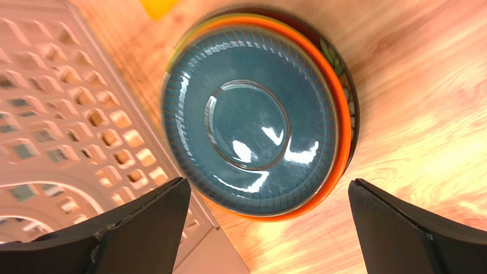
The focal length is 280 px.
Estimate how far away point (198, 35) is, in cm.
18.8
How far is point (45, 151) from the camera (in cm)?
19.1
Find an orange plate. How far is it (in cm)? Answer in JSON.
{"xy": [232, 19], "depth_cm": 17.8}
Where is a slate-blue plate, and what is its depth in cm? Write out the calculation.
Location: (249, 113)
Edges: (208, 33), (293, 209)
Span in pixels = sqrt((293 - 208)**2 + (209 - 33)**2) = 195 px
Physical span ~ 13.7 cm
Distance from the camera = focal length * physical span / span in pixels = 280 * 13.7 / 195 = 19.7 cm
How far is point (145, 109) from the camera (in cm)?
27.1
